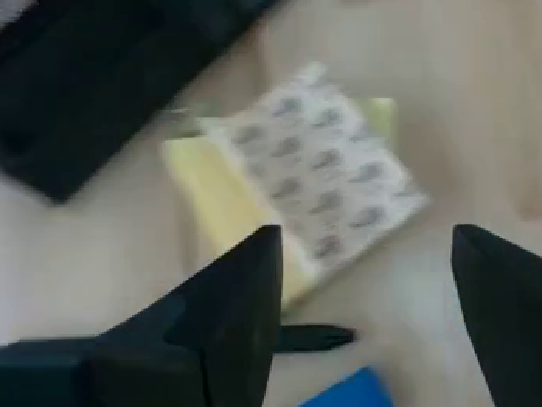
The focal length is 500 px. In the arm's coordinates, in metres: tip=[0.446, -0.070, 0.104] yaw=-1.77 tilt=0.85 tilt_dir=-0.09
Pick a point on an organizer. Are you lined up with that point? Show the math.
Organizer: pixel (103, 16)
Going straight down, the gripper lands at: (382, 324)
Error right in the image ≈ -0.136 m
Error up in the image ≈ 0.155 m
Image right, in the arm's axes = (cos(yaw), sin(yaw)) = (cos(-1.77), sin(-1.77)) = (-0.198, -0.980)
Image up, in the arm's axes = (-sin(yaw), cos(yaw)) = (0.980, -0.198)
Move = error right × image right + error up × image up = -0.136 × (-0.198, -0.980) + 0.155 × (0.980, -0.198) = (0.179, 0.103) m
Goal = tip + move = (0.446, -0.070) + (0.179, 0.103) = (0.625, 0.033) m
Distance to move = √(0.179² + 0.103²) = 0.207 m
Lined up (within 0.02 m)? 0.207 ≥ 0.02, so no
